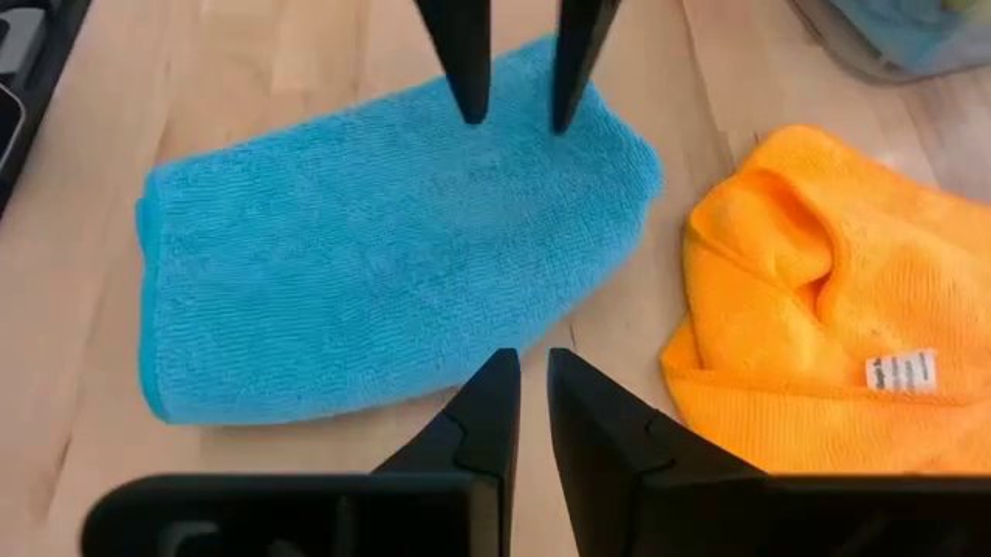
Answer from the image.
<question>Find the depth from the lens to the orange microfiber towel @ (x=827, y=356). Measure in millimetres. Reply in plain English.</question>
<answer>Relative to the camera, the orange microfiber towel @ (x=827, y=356) sits at a depth of 195 mm.</answer>
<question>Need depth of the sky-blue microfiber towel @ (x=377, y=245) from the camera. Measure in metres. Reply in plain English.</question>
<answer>The distance between the lens and the sky-blue microfiber towel @ (x=377, y=245) is 0.200 m.</answer>
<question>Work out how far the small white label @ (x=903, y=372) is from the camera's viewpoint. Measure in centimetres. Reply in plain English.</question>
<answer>From where the picture was taken, the small white label @ (x=903, y=372) is about 19.3 cm away.</answer>
